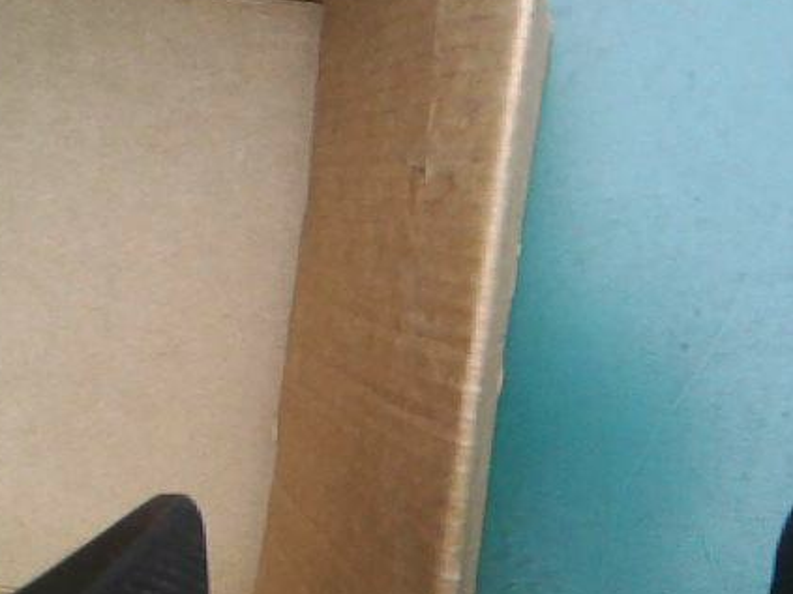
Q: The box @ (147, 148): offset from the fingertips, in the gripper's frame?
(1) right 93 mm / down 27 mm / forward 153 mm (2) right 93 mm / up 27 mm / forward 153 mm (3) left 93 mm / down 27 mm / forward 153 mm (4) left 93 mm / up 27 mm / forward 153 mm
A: (4)
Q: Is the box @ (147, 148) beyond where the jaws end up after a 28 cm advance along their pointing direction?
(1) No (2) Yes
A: (1)
